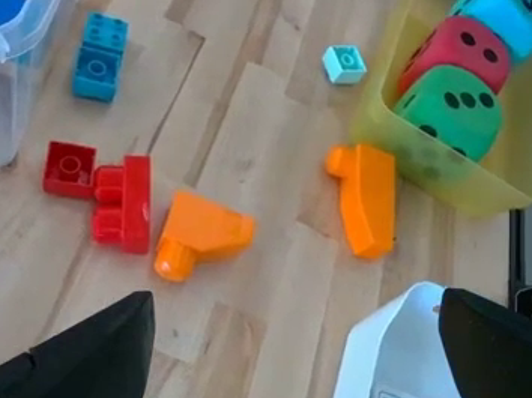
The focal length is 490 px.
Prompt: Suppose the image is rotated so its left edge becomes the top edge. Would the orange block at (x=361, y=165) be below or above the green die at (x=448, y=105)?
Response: above

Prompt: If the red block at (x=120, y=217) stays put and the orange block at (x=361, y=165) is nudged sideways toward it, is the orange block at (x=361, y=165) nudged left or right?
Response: left

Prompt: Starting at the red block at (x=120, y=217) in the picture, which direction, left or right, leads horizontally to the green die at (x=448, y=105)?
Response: right

